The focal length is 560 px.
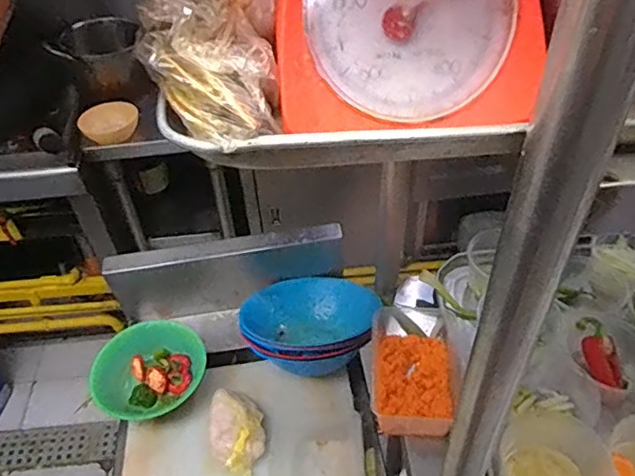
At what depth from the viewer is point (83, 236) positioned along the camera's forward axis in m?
1.48

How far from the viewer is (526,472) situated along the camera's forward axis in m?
0.66

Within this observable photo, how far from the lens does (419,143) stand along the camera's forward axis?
280 mm

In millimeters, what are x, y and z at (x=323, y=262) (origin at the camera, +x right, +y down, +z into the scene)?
(11, 43, 958)

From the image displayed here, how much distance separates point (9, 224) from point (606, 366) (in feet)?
4.36

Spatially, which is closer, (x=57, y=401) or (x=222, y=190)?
(x=222, y=190)

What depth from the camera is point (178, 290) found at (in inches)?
38.89

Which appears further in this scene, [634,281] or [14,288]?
[14,288]

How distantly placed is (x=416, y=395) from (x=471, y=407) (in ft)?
1.13

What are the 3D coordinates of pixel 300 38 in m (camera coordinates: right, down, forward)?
(-0.009, -0.099, 0.276)

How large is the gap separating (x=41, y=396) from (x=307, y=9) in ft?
5.79

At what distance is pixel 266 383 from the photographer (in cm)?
86.4

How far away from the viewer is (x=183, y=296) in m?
0.99

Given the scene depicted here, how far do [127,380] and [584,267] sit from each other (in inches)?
29.18

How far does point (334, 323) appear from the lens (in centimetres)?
91.2

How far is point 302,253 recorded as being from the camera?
96.8 cm

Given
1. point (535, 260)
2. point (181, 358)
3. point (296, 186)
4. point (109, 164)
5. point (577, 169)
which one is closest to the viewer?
point (577, 169)

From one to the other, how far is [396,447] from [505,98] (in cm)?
60.0

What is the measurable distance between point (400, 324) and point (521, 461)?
9.97 inches

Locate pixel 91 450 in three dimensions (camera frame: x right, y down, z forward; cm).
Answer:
(-65.8, 62.0, 160.8)

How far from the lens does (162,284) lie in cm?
98.6

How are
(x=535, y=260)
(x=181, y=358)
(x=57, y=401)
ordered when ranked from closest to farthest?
(x=535, y=260) < (x=181, y=358) < (x=57, y=401)

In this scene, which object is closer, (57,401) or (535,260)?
(535,260)
